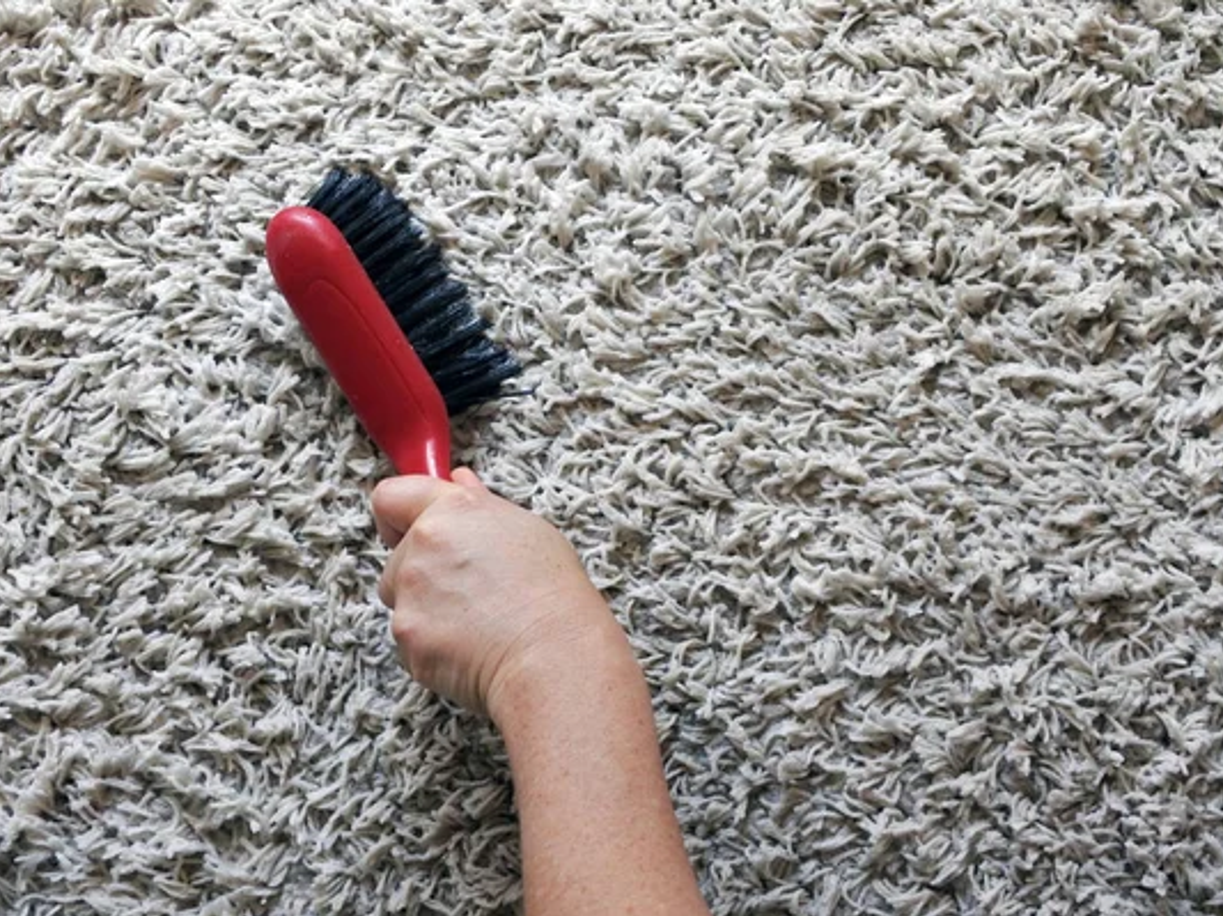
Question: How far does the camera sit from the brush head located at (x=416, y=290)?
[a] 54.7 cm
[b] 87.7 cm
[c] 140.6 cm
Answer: b

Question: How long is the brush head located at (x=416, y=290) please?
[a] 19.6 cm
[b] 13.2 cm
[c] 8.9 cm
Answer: b

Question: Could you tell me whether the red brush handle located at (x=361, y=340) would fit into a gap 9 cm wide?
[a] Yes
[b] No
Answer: a

